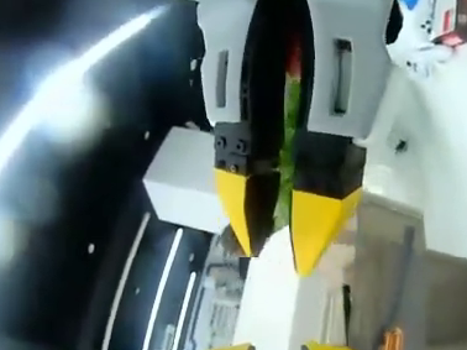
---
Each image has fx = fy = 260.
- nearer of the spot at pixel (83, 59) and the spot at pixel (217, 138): the spot at pixel (217, 138)
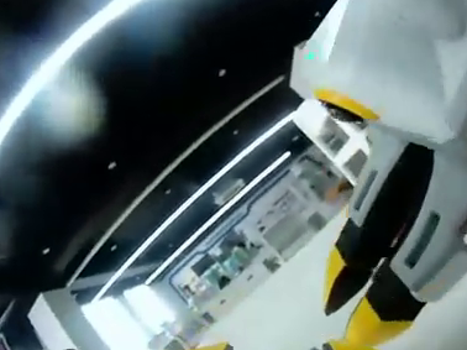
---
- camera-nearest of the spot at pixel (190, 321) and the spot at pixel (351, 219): the spot at pixel (351, 219)
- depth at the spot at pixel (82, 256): 349.6 centimetres
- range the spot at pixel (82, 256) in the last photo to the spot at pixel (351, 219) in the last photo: 432.7 centimetres
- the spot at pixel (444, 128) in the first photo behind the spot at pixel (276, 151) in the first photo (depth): 21.3 centimetres
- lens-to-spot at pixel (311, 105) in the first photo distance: 8.5 centimetres
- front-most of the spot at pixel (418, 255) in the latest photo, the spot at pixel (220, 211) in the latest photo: the spot at pixel (418, 255) in the latest photo
